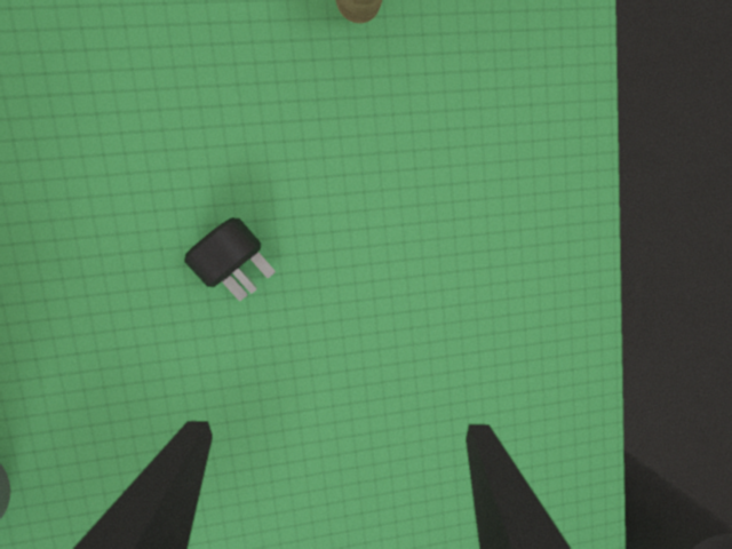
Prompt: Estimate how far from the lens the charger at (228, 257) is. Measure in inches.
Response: Its depth is about 9.2 in.

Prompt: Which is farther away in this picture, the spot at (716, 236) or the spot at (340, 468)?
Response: The spot at (716, 236).

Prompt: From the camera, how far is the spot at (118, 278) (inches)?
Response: Around 10.3 in.

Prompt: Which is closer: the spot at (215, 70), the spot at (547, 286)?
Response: The spot at (215, 70) is nearer.

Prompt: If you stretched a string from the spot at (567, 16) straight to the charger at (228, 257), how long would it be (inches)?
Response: Estimated: 10.5 in.

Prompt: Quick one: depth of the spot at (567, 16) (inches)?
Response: That's 11.0 in.

